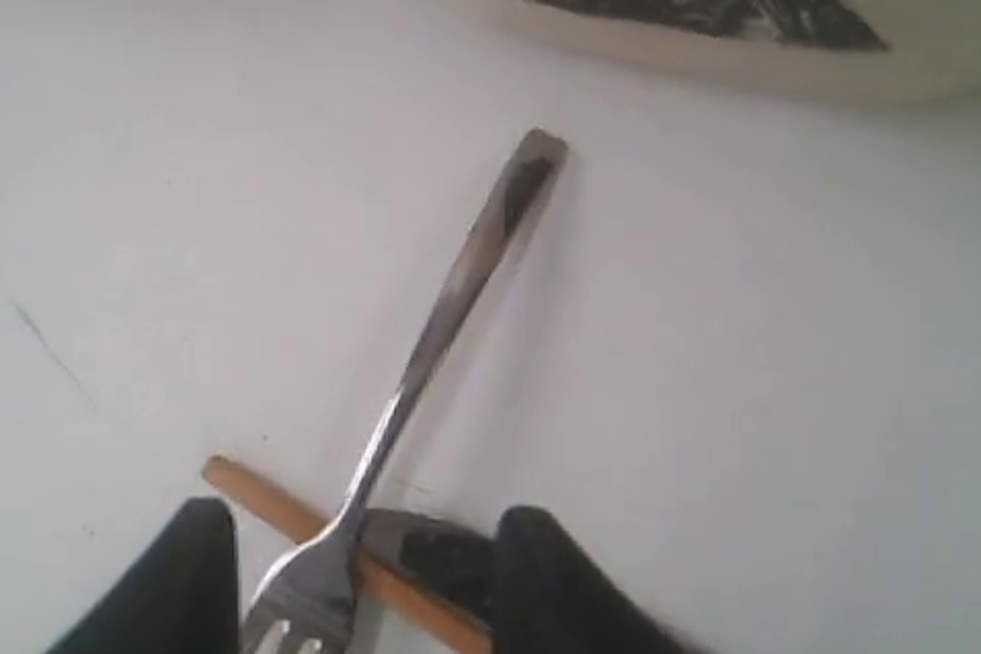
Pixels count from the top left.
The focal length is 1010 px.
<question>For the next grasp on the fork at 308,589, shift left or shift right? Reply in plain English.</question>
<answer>That's left.</answer>
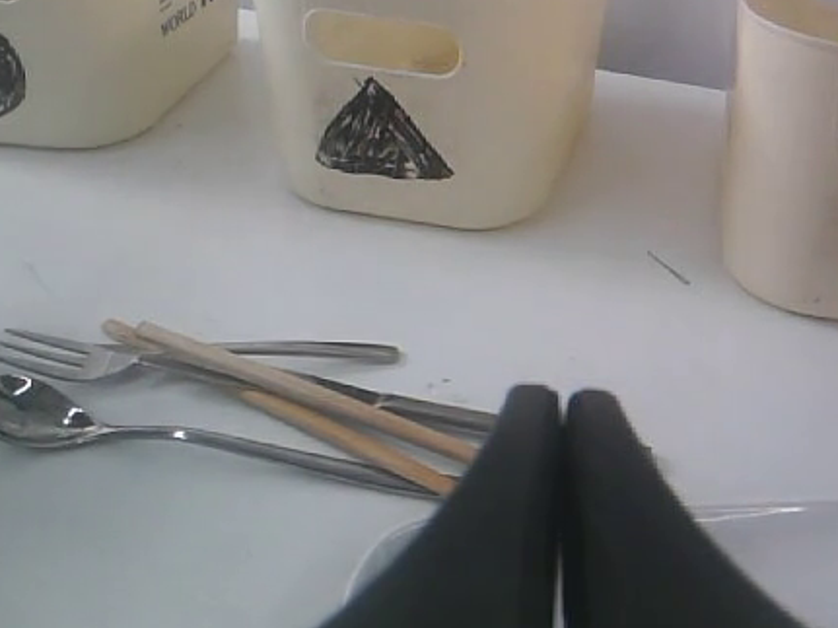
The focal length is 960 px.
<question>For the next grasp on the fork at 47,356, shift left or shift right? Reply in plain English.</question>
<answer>That's left.</answer>
